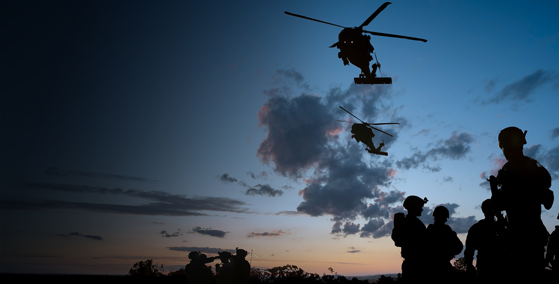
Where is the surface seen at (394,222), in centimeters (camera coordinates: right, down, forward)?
(175, 122, 460)

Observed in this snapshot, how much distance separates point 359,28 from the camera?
798 inches

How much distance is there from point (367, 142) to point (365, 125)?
5.84 ft

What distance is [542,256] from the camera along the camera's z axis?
341 cm

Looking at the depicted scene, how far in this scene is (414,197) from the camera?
460cm

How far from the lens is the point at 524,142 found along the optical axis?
3664 millimetres

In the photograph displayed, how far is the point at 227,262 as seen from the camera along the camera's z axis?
9602 millimetres

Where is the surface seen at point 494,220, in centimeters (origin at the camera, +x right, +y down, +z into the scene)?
(277, 101, 388)

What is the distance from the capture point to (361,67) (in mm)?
21391

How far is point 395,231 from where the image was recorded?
4516mm

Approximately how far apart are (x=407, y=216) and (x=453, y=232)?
63 cm

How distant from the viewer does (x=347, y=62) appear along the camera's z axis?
2103 cm

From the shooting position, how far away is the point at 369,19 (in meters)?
18.8

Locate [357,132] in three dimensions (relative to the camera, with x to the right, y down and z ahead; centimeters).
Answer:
(793, -101, 3080)
